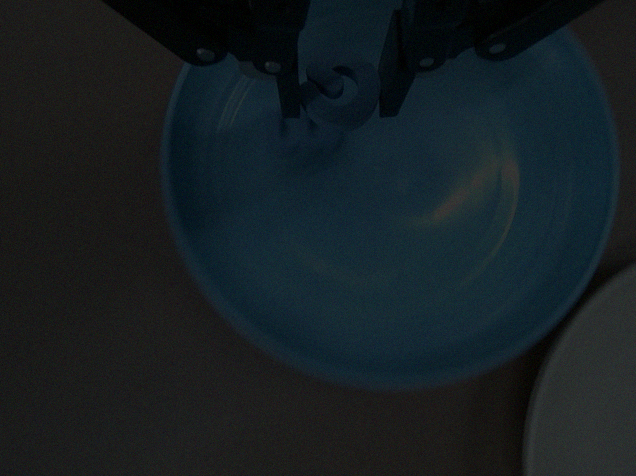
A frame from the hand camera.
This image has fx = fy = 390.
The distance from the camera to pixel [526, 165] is 0.186 m.
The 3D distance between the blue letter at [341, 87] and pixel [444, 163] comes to 0.073 m.
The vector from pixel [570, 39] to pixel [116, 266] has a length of 0.235 m.
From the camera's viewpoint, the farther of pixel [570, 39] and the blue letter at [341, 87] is pixel [570, 39].
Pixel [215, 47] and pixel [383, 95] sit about 0.067 m from each other.
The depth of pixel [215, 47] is 0.105 m.
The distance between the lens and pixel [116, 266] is 0.184 m.
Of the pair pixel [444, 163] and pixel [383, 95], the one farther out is pixel [444, 163].
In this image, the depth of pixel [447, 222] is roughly 0.184 m.
